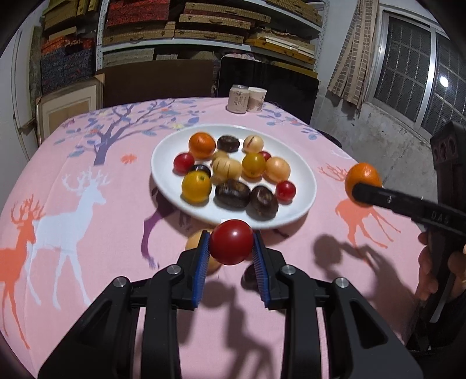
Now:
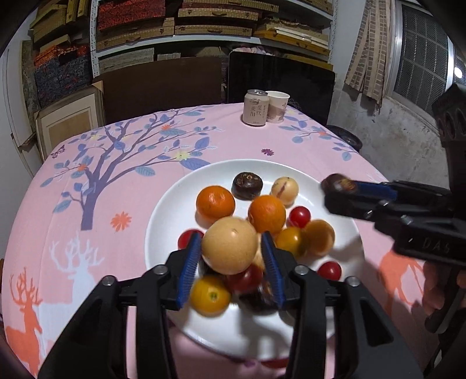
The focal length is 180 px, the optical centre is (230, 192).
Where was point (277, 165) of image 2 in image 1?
[250, 131]
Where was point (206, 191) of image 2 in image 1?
[196, 135]
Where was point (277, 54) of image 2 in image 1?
[265, 61]
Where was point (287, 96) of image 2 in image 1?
[265, 91]
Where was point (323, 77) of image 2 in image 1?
[308, 84]
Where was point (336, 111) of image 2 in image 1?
[318, 116]
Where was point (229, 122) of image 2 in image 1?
[216, 109]
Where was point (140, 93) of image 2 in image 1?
[138, 88]
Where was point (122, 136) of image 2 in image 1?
[128, 114]
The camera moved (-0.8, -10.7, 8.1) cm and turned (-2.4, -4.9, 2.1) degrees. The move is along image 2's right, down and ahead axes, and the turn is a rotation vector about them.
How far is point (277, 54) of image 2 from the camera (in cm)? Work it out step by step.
Same point in image 1: (265, 61)
Lens distortion: too large to triangulate
Estimated depth ≈ 110.6 cm
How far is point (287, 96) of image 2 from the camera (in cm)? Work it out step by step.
Same point in image 1: (265, 91)
Lens distortion: too large to triangulate
Estimated depth ≈ 43.9 cm
